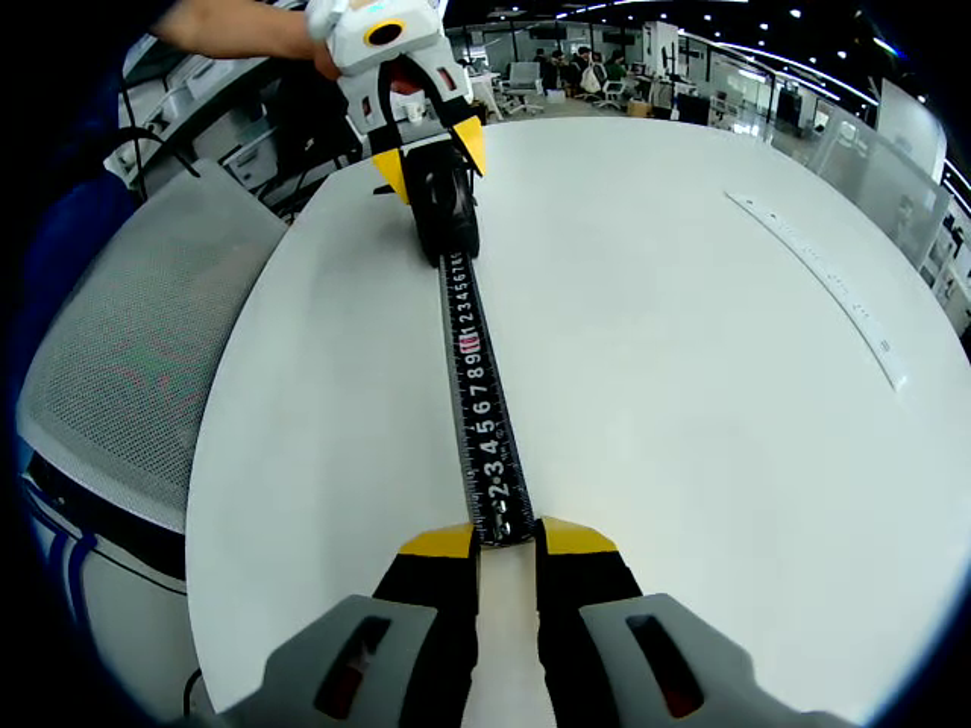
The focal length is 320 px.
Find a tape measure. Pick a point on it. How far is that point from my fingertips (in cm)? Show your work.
Where the fingertips would meet: pixel (508, 518), depth ≈ 12.5 cm
Tape measure: pixel (501, 511), depth ≈ 11.2 cm
Forward = object depth − fingertip depth = 11.2 − 12.5 = -1.3 cm
Right of the fingertips ≈ -0.3 cm
Down from the fingertips ≈ -1.0 cm
Distance = √(forward² + right² + down²) = √((-1.3)² + (-0.3)² + (-1.0)²) = 1.7 cm
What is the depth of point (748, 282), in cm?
18.8
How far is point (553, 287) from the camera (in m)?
0.20
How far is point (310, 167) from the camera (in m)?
0.85
